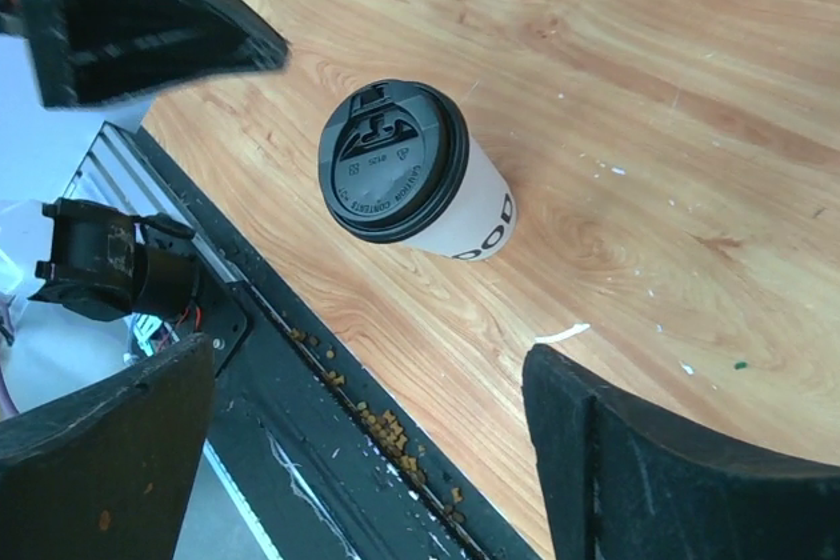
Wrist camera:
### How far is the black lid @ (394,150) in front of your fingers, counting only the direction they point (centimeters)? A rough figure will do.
approx. 16 cm

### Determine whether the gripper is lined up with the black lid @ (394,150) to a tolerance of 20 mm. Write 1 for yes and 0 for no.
0

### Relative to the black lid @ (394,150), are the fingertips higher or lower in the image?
lower

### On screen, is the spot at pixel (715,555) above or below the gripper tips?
below

